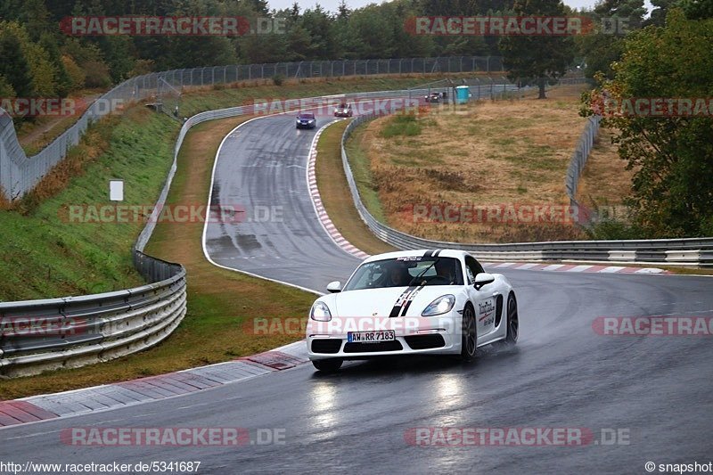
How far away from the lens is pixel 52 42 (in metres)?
73.1

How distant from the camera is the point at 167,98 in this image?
76.8 meters

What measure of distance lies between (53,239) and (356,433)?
59.7 ft

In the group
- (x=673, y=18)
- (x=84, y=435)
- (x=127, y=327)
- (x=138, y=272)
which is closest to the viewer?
(x=84, y=435)

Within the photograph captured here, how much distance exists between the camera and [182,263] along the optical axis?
3878 cm

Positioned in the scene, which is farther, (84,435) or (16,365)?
(16,365)

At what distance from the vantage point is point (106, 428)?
28.6 ft

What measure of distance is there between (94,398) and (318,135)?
68.0 meters

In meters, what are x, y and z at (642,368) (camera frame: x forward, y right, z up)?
(10.66, 3.04, -1.39)

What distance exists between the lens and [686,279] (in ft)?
78.0

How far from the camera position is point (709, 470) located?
20.2 ft

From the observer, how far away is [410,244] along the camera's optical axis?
42688mm

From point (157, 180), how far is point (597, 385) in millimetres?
48063

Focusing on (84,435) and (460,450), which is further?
(84,435)

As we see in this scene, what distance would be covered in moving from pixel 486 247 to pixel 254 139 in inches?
1510

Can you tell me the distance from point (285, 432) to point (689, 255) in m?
23.5

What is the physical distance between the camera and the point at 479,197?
58.8 m

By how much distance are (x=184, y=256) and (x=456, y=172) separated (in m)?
28.7

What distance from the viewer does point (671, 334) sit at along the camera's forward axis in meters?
13.3

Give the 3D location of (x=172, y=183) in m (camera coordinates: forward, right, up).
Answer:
(59.09, -10.86, 3.21)

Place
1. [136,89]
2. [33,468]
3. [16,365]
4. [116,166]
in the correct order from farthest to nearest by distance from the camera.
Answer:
[136,89] → [116,166] → [16,365] → [33,468]

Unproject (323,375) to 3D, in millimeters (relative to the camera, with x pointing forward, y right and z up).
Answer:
(11914, -397, -1643)

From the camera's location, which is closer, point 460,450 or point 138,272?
point 460,450
